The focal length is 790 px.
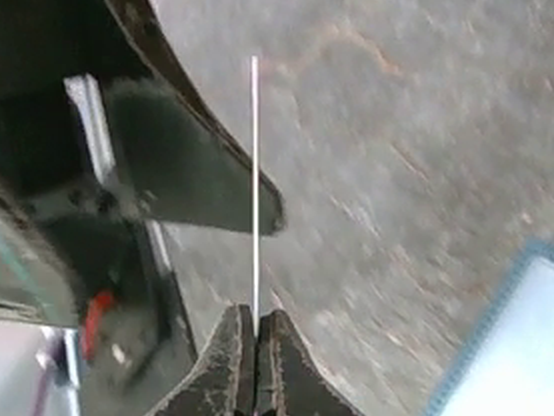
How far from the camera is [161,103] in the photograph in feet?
0.822

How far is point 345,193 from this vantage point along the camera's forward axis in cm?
37.2

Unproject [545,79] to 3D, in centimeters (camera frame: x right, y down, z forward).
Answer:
(10.1, -4.8, 29.7)

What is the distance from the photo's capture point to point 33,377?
0.601m

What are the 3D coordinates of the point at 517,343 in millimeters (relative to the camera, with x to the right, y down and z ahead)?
(72, 41, 236)

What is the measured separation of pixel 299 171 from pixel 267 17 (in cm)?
13.6

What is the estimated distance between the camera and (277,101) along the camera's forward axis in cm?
45.2

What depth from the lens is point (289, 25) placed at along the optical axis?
47.3 cm

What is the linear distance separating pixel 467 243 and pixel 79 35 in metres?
0.160

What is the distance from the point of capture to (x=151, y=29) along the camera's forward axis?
26.3cm

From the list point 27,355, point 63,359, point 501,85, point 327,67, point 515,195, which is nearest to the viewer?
point 515,195

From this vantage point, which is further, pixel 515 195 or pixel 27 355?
pixel 27 355

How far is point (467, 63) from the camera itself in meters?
0.335

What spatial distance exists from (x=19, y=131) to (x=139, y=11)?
0.184 feet

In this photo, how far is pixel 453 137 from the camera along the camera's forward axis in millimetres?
326

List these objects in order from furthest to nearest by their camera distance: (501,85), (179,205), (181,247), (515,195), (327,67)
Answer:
(181,247) → (327,67) → (501,85) → (515,195) → (179,205)

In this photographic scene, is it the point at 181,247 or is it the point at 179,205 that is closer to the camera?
the point at 179,205

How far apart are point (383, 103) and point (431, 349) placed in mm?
128

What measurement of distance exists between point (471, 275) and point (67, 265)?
0.164 metres

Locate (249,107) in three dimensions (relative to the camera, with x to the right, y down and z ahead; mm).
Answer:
(-17, -61, 477)

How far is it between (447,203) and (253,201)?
0.110 m

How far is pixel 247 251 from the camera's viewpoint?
42.3 cm
